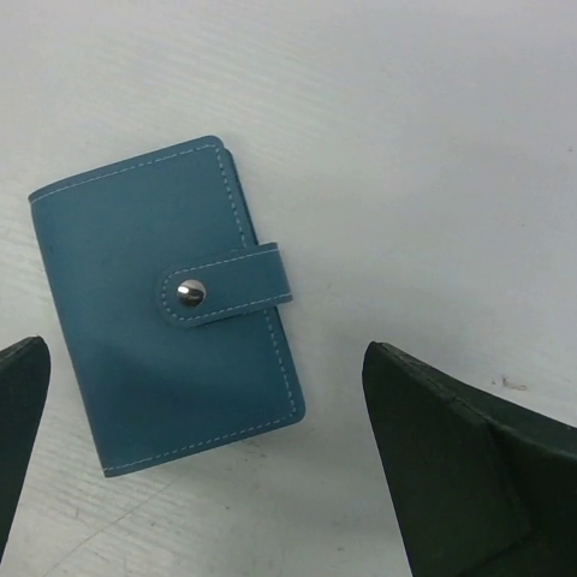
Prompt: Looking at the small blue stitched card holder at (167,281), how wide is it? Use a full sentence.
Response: The real-world width of the small blue stitched card holder at (167,281) is close to 7.8 cm.

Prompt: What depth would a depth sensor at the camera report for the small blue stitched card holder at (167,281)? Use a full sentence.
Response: The z-distance from the camera to the small blue stitched card holder at (167,281) is 17.3 cm.

